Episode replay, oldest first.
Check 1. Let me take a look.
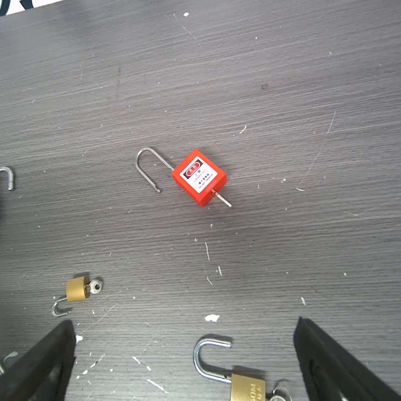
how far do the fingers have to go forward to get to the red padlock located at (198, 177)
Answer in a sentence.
Only counting the approach direction, the red padlock located at (198, 177) is forward of the fingertip plane by 0.154 m.
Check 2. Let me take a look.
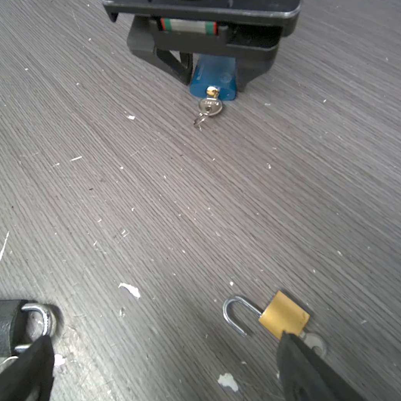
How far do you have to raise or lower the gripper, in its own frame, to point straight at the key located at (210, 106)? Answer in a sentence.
The vertical component of the key located at (210, 106)'s offset from the gripper axis, in the wrist image, is 0.055 m up.
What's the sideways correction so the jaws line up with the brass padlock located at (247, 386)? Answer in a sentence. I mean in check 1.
The side-to-side move that centers the gripper on the brass padlock located at (247, 386) is 0.049 m to the right.
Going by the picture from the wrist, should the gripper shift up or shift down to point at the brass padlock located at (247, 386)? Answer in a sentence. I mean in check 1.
Pointing the TCP at the brass padlock located at (247, 386) means moving it in the image down.
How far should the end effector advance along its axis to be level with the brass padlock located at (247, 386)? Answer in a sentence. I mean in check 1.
The along-axis distance from the fingertips to the brass padlock located at (247, 386) works out to 0.036 m.
